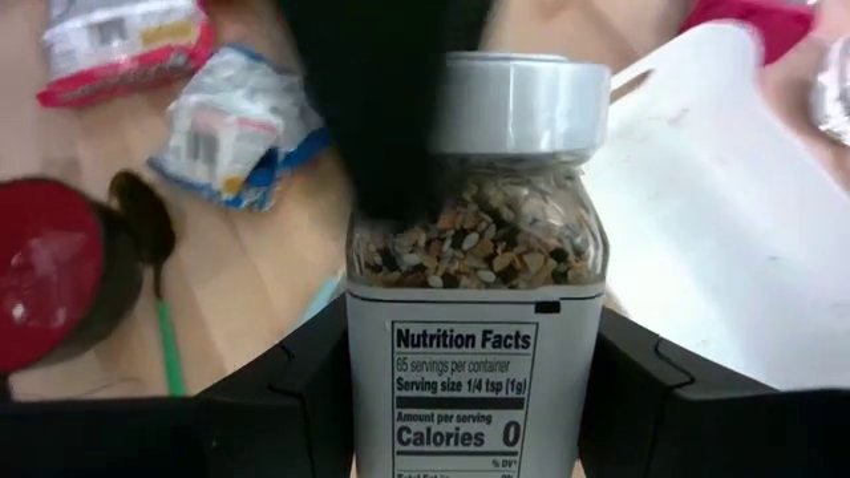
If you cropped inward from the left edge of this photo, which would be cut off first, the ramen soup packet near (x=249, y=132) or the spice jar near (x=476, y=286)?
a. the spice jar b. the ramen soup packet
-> b.
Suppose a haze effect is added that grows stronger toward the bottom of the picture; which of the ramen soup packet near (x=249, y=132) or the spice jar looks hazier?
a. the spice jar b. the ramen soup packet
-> a.
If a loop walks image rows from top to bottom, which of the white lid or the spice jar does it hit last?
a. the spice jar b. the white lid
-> a.
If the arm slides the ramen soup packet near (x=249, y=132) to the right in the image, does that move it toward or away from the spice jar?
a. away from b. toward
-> b.
